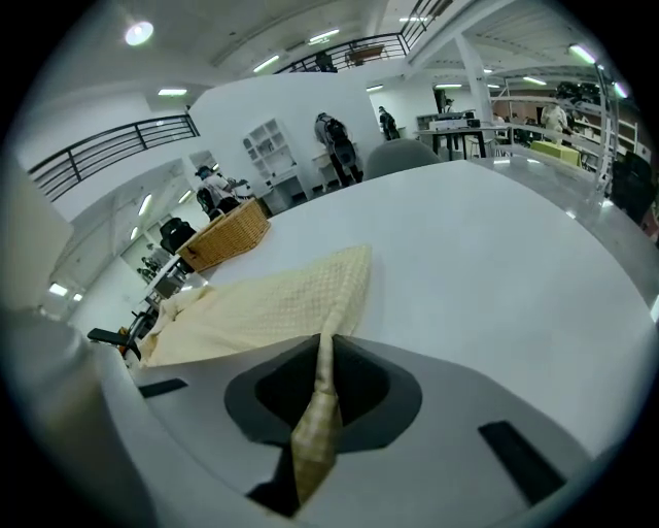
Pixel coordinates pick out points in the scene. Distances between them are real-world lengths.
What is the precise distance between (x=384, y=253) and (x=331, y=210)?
0.650ft

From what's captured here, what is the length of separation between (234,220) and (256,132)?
384.8 cm

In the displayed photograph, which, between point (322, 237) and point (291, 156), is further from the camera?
point (291, 156)

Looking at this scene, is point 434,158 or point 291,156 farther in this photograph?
point 291,156

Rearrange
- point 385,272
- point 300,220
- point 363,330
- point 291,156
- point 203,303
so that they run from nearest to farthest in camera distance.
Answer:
point 363,330 → point 385,272 → point 203,303 → point 300,220 → point 291,156

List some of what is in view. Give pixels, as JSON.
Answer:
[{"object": "yellow cloth", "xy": [321, 397]}]

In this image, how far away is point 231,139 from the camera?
9.076 ft

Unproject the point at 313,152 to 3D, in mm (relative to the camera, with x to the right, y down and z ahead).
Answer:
(-350, -2384, 3003)

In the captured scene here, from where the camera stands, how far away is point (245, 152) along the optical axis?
2968 millimetres

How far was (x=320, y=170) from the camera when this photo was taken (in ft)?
10.015

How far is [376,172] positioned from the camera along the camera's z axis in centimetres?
58.0

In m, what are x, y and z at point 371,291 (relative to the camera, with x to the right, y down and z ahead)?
(0.042, 0.031, 0.154)

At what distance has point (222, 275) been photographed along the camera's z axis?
325 mm

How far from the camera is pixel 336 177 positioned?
326.9 cm

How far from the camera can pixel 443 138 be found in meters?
3.572

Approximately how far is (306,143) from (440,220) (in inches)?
146.65

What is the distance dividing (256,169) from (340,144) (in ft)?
7.157

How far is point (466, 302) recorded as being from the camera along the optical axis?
104 millimetres
